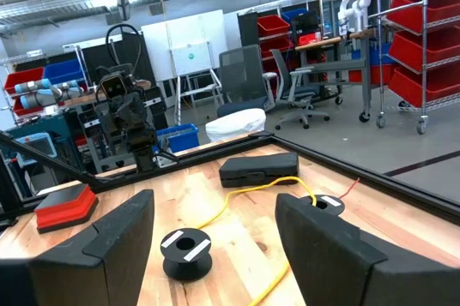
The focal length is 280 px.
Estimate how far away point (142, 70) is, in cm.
447.7
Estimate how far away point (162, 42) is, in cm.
456.6
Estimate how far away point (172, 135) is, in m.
2.21
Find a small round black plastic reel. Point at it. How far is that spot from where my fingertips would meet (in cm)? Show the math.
Where the fingertips would meet: at (218, 203), depth ≈ 10.9 cm
Small round black plastic reel: at (186, 243), depth ≈ 37.9 cm
Ahead = object depth − fingertip depth = 37.9 − 10.9 = 27.0 cm
Right of the fingertips ≈ -1.7 cm
Down from the fingertips ≈ 10.0 cm
Straight-line distance = √(ahead² + right² + down²) = √(27.0² + (-1.7)² + 10.0²) = 28.8 cm
